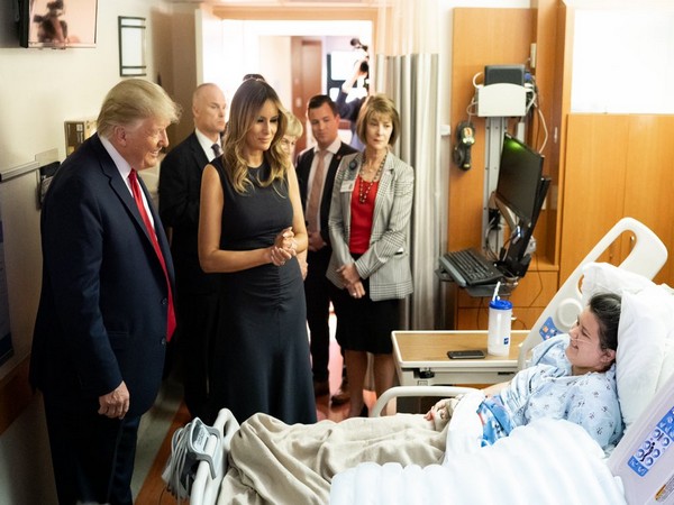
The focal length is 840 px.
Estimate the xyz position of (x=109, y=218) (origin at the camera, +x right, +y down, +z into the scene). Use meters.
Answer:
(-0.63, -0.09, 2.30)

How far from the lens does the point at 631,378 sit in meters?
2.16

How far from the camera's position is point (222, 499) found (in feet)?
6.46

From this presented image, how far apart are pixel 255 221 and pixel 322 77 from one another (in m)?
6.72

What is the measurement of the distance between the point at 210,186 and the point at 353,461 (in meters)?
1.18

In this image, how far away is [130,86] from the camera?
2.38 meters

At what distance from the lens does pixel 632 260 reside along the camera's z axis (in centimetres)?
288

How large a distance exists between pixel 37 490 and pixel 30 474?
0.10 meters

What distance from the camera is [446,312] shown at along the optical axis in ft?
14.1

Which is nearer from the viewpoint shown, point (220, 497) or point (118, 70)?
point (220, 497)

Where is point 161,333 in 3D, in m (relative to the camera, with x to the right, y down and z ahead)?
(-0.53, 0.25, 2.53)

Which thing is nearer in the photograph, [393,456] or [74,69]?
[393,456]

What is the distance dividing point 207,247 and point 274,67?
640 centimetres

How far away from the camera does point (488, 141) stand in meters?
4.23

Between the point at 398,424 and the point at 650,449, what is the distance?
1037 mm

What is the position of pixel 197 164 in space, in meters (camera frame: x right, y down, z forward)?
(-0.62, -0.39, 3.73)

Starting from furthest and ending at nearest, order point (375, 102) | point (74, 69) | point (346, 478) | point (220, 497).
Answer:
1. point (375, 102)
2. point (74, 69)
3. point (220, 497)
4. point (346, 478)

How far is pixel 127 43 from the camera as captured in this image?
3.81 m

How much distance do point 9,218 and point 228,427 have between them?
90 centimetres

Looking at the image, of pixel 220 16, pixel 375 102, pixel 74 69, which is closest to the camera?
pixel 74 69

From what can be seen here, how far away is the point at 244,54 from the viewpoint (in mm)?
5414

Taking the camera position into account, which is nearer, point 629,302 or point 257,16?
point 629,302

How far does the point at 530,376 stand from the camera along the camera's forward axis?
2.47 m
